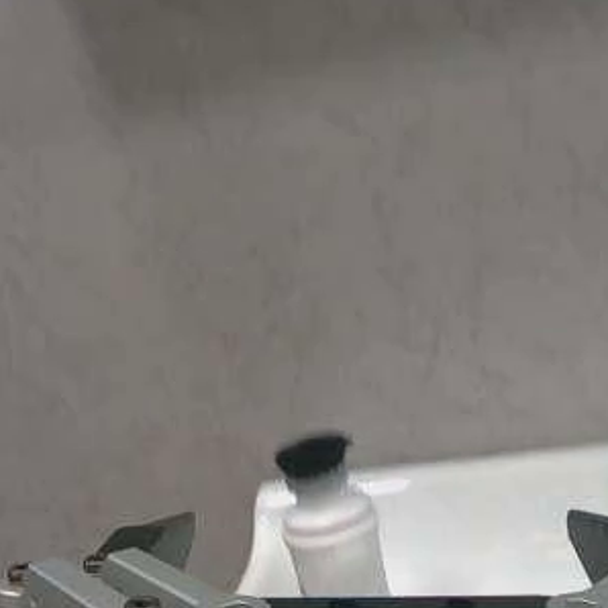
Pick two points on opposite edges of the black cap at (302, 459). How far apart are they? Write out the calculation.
True span ≈ 3.0 cm
Edges: (277, 468), (347, 445)
Apparent span = sqrt((347 - 277)^2 + (468 - 445)^2) = 74 px
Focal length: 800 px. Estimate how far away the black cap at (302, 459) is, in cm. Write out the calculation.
Distance = focal length * true span / apparent span = 800 * 3.0 / 74 = 32.4 cm
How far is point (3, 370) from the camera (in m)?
0.518
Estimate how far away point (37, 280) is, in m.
0.500
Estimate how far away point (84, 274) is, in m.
0.495
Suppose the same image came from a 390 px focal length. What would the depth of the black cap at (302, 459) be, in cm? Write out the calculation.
Distance = focal length * true span / apparent span = 390 * 3.0 / 74 = 15.8 cm
